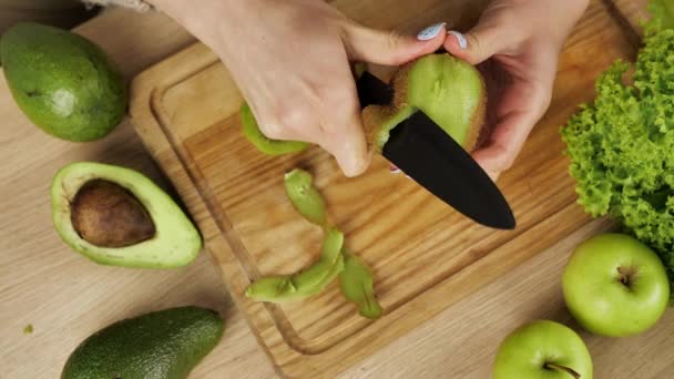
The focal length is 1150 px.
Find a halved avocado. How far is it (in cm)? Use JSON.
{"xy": [121, 217], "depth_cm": 72.4}
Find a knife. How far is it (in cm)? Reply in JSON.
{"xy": [438, 162], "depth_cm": 67.5}
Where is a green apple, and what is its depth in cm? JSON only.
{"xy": [615, 285], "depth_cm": 71.7}
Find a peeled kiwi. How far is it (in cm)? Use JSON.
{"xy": [432, 99], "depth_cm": 66.1}
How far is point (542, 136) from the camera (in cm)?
77.8
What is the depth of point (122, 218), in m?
0.724
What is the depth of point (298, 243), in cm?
76.0
